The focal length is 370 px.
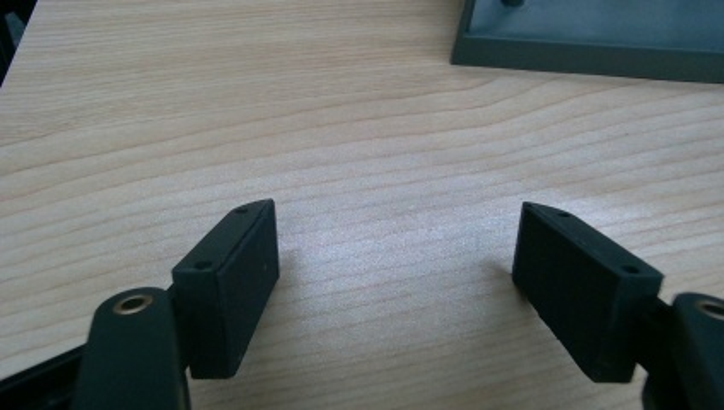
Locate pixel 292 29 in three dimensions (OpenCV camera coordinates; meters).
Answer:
(-0.030, -0.075, 0.159)

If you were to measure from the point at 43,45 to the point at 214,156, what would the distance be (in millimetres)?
99

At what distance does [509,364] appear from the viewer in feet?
0.317

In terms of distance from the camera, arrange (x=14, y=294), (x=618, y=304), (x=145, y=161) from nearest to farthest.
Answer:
(x=618, y=304), (x=14, y=294), (x=145, y=161)

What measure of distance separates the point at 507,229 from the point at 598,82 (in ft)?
0.263

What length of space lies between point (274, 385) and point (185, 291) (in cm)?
4.5

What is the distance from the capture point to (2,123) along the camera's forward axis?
13.2cm

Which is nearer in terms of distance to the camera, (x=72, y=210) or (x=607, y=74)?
(x=72, y=210)

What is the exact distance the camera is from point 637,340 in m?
0.064

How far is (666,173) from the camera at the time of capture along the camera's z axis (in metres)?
0.126

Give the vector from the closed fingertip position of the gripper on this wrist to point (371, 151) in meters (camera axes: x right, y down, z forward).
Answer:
(-0.006, -0.026, 0.015)

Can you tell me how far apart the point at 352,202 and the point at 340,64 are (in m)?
0.063

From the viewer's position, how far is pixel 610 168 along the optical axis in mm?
126

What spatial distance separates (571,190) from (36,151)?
0.602 ft

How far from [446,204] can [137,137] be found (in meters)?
0.111

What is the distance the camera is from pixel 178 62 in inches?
5.89

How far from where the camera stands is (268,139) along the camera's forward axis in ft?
0.427

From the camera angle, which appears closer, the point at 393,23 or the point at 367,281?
the point at 367,281

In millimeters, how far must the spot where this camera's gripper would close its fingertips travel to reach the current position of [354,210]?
14

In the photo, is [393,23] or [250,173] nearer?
[250,173]

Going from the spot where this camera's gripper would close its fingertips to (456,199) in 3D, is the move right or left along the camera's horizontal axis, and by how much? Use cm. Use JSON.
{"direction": "right", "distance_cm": 2.1}

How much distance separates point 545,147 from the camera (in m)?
0.130

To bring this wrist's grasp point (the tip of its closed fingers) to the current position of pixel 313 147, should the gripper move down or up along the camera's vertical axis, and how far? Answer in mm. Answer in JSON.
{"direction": "up", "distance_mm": 27}

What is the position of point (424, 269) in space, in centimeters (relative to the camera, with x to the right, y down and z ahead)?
(1.8, 1.9, 10.9)

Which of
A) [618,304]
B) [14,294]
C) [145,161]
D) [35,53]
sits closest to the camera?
[618,304]

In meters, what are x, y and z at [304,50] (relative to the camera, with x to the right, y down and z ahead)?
(-0.024, -0.064, 0.152)

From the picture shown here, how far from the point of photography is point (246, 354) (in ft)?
0.319
